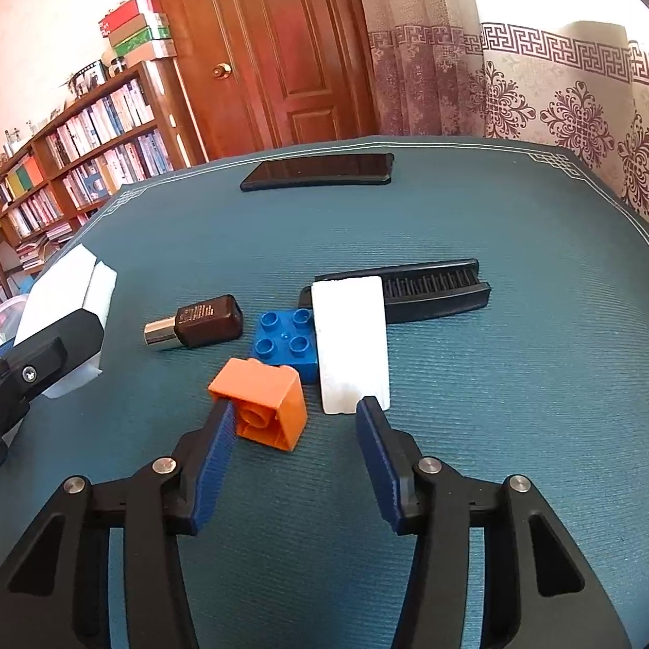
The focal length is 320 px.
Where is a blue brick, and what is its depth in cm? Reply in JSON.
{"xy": [286, 343], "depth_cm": 14.2}
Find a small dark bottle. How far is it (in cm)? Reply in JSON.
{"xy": [201, 322], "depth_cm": 16.5}
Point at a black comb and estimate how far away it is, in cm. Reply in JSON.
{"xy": [433, 289], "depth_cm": 14.7}
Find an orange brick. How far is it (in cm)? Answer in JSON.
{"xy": [266, 405], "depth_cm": 10.6}
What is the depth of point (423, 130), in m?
0.56
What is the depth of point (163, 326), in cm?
17.1
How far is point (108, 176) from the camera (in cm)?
118.5
